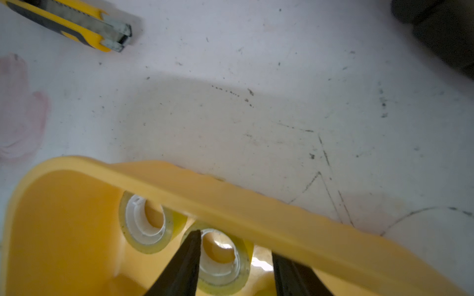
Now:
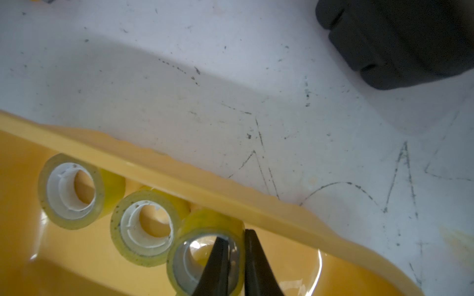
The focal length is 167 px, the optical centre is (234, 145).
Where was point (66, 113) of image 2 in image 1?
[134, 144]
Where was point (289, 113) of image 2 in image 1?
[361, 127]
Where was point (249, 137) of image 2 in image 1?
[312, 157]
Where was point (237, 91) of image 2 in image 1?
[296, 108]
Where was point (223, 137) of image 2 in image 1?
[283, 158]
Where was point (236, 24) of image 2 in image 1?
[290, 37]
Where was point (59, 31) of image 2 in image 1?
[126, 74]
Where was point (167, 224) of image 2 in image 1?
[230, 249]
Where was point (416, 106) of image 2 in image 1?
out of view
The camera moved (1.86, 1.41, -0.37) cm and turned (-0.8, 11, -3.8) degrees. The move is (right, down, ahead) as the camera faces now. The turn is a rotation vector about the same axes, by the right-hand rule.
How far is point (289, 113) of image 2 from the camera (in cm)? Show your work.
Same point in image 1: (361, 127)
Lens distortion: small
Corrected for the turn = (361, 127) rotated by (0.8, -11, 3.8) degrees = (317, 133)
Shift in x = 317 - 289 = 28 px
Pixels from centre = 317 - 234 = 83 px
Depth = (focal length · move right - pixels from centre · move ahead) / shift = (167 · 1.86 - 83 · (-0.37)) / 28 = (310.62 - (-30.71)) / 28 = 341.33 / 28 = 12.2 cm
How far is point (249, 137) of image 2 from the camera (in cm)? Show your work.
Same point in image 1: (312, 157)
Lens distortion: small
Corrected for the turn = (312, 157) rotated by (0.8, -11, 3.8) degrees = (275, 158)
Shift in x = 275 - 249 = 26 px
Pixels from centre = 275 - 234 = 41 px
Depth = (focal length · move right - pixels from centre · move ahead) / shift = (167 · 1.86 - 41 · (-0.37)) / 26 = (310.62 - (-15.17)) / 26 = 325.79 / 26 = 12.5 cm
